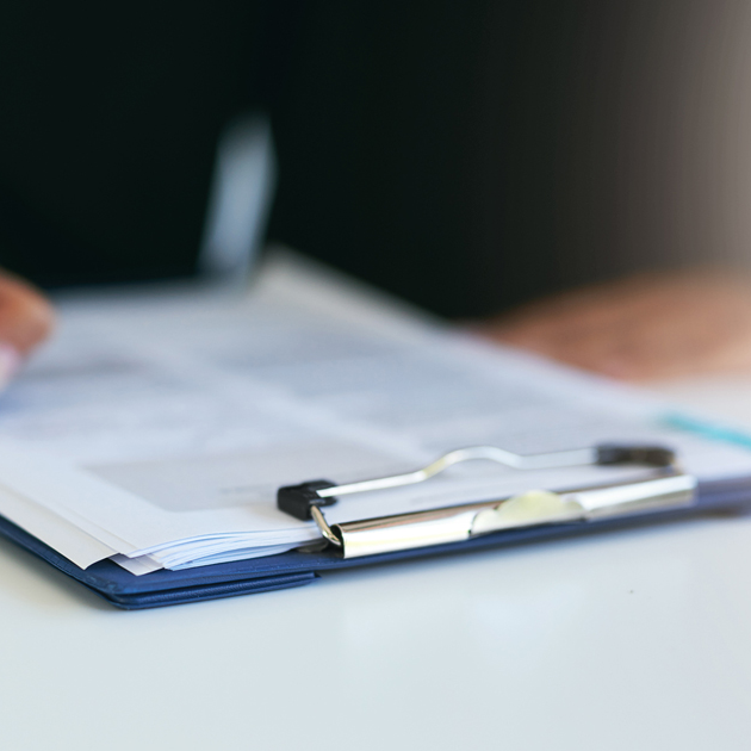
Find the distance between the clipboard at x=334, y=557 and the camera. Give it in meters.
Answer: Approx. 0.395 m.
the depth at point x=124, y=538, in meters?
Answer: Approx. 0.382 m.
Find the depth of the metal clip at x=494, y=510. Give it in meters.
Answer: Approx. 0.410 m.
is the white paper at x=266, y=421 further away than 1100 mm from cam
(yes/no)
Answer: No.
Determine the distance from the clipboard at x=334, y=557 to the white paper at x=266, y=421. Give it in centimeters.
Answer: Approx. 10.7 cm.
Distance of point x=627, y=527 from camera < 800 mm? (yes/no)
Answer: Yes.
